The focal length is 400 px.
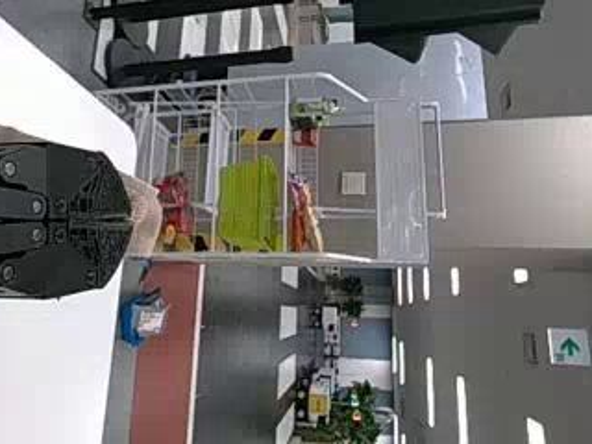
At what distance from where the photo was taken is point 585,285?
9.343ft

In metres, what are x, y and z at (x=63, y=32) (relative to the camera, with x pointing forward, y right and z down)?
(1.629, -0.995, -0.815)

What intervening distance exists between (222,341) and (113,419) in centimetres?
175.8

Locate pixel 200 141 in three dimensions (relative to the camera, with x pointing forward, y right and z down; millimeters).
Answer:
(2364, -573, -483)

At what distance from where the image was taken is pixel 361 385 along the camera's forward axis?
10.176m

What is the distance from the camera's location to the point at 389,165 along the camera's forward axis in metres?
1.704

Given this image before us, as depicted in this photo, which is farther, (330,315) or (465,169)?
(330,315)

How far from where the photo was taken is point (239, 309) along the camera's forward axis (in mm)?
4314

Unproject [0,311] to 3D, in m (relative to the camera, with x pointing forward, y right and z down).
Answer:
(0.397, -0.312, 0.095)

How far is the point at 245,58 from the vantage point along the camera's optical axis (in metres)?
1.917

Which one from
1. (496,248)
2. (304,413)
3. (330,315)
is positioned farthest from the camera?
(330,315)

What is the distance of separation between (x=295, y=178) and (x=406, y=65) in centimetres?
126.1

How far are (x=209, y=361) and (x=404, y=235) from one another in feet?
7.900

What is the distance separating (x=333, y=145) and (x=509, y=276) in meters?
2.893

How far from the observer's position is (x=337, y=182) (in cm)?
220.7

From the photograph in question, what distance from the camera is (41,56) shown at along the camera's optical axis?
448 millimetres

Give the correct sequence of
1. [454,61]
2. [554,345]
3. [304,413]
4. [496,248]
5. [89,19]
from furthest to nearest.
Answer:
[304,413] → [554,345] → [454,61] → [496,248] → [89,19]

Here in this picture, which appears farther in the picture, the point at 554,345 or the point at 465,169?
the point at 554,345

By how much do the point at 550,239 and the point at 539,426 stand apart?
7.947ft

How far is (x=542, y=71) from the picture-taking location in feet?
11.535

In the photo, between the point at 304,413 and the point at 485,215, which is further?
the point at 304,413

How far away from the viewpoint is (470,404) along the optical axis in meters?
5.538

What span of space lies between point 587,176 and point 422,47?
103.0cm
